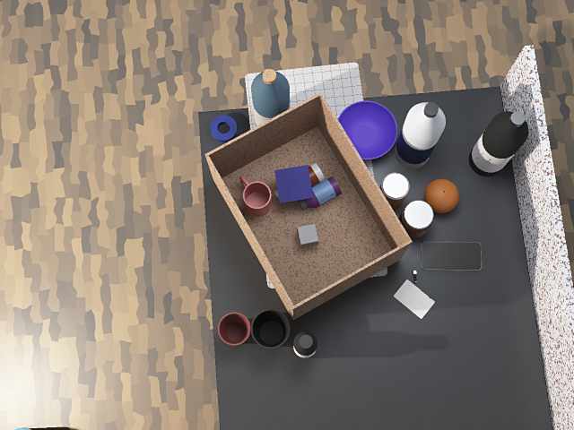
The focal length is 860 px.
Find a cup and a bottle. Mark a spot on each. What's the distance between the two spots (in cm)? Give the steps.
Cup: at (234, 329), depth ~ 206.1 cm
Bottle: at (499, 143), depth ~ 191.9 cm
Gap in the image plane ~ 73.6 cm
Depth gap = 206.1 - 191.9 = 14.2 cm
Straight-line distance = sqrt(gap in the image plane**2 + depth gap**2) = sqrt(73.6**2 + 14.2**2) = 75.0 cm
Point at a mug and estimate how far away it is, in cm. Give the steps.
Location: (256, 197)
Edges: (254, 182), (261, 216)
Apparent span = sqrt((261 - 254)**2 + (216 - 182)**2) = 35 px
True span ~ 8.2 cm
Distance = focal length * true span / apparent span = 860 * 8.2 / 35 = 201.5 cm
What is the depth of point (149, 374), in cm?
284.4
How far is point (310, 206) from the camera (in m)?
2.10
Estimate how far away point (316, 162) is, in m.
2.15
